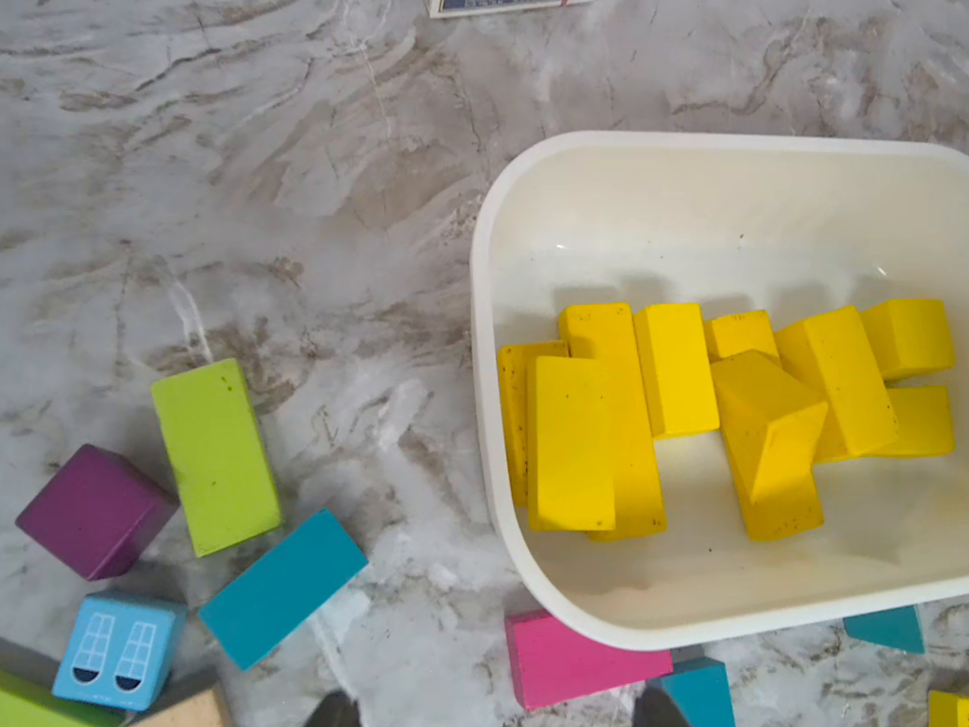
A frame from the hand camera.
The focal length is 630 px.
Is the small teal cube seen at 127,629 closer to the image's right edge than to its left edge? Answer in JSON. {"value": "no"}
Which side of centre would the short yellow block seen at 669,325 appear on in a copy of this photo wrongly mirrored left-to-right twice, left or right? Answer in JSON. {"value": "right"}
If a robot that mixes up left and right were told to grab the one on the right in this view, which of the short yellow block seen at 669,325 or the small teal cube seen at 127,629 would it grab? Answer in JSON. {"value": "the small teal cube"}
